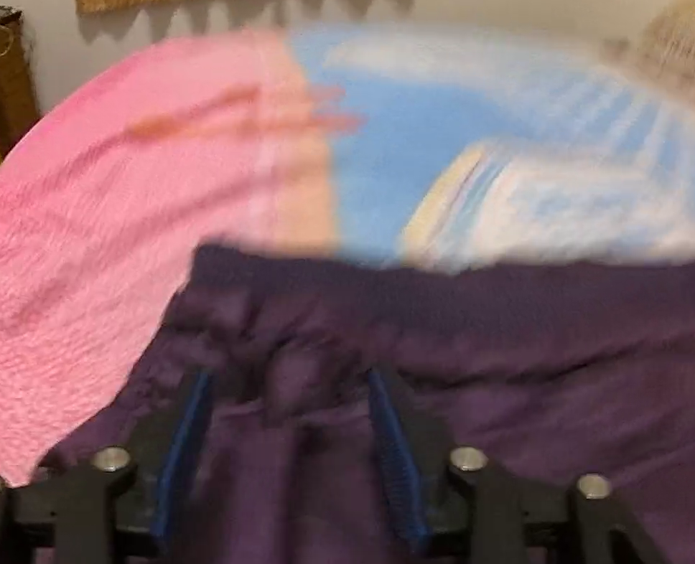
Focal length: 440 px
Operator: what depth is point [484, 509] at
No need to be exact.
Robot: 7 centimetres
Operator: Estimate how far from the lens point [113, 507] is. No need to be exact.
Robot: 6 centimetres
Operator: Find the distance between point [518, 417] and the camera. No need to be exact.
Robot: 19 centimetres
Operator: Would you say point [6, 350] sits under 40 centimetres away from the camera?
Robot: yes
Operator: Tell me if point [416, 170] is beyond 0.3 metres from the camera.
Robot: yes
